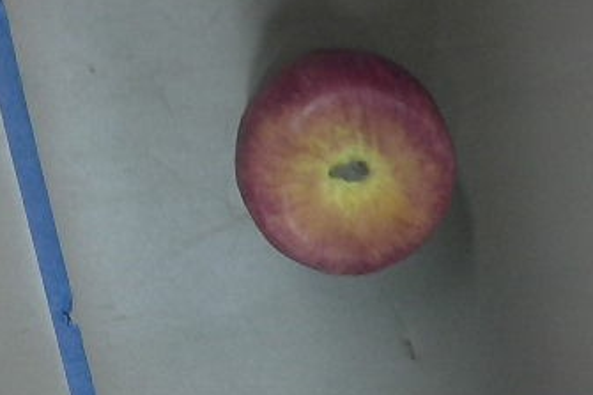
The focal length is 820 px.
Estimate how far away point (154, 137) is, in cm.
31.3
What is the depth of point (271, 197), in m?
0.257
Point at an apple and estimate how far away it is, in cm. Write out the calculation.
Pixel: (344, 142)
Endpoints: (287, 66), (402, 258)
Size in pixels = √((402 − 287)² + (258 − 66)²) = 224 px
Real size ≈ 7.3 cm
Distance from the camera = focal length × real size / size in pixels = 820 × 7.3 / 224 = 26.7 cm
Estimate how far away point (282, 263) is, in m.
0.334
